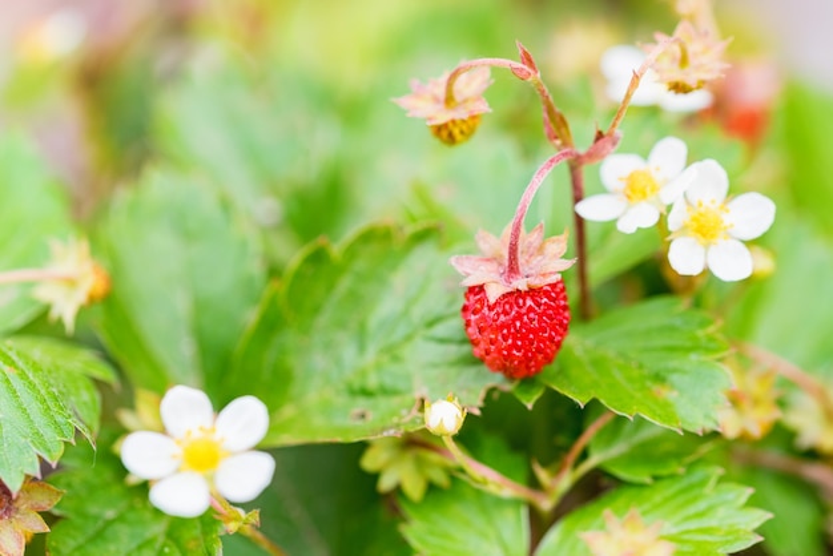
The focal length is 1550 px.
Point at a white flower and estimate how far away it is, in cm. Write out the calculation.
Location: (201, 452)
Edges: (127, 467), (265, 434)
Span in the image = sqrt((265 - 127)^2 + (467 - 434)^2) = 142 px
True span: about 1.6 cm
Depth = focal length * true span / span in the image = 1550 * 1.6 / 142 = 17.5 cm
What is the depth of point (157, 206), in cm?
21.0
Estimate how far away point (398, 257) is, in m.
0.187
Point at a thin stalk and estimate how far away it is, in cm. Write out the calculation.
Location: (580, 238)
Edges: (575, 161), (586, 319)
Span in the image = sqrt((586 - 575)^2 + (319 - 161)^2) = 158 px
True span: about 1.8 cm
Depth = focal length * true span / span in the image = 1550 * 1.8 / 158 = 17.7 cm
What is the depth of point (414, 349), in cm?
18.1
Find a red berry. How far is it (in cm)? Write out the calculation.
Location: (516, 327)
Edges: (469, 335), (568, 318)
Span in the image = sqrt((568 - 469)^2 + (335 - 318)^2) = 100 px
True span: about 1.1 cm
Depth = focal length * true span / span in the image = 1550 * 1.1 / 100 = 17.1 cm
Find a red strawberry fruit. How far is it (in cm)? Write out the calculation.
Location: (515, 302)
Edges: (514, 378), (522, 232)
Span in the image = sqrt((522 - 514)^2 + (378 - 232)^2) = 146 px
True span: about 1.6 cm
Depth = focal length * true span / span in the image = 1550 * 1.6 / 146 = 17.0 cm
